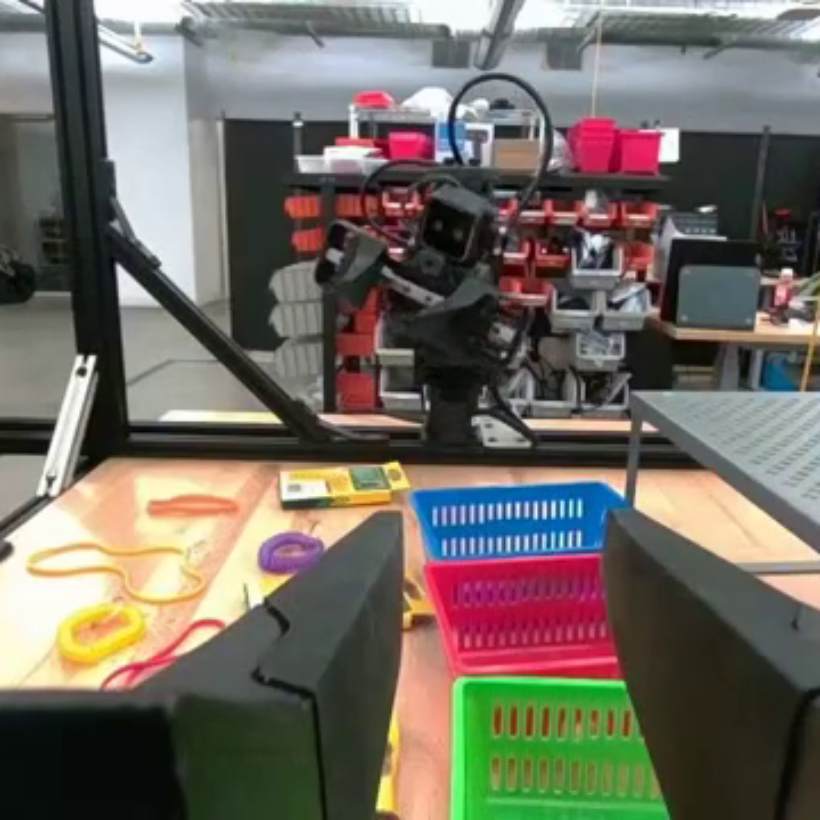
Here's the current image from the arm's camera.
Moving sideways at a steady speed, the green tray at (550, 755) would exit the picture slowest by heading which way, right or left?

left

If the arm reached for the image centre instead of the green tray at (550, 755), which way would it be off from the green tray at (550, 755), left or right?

left

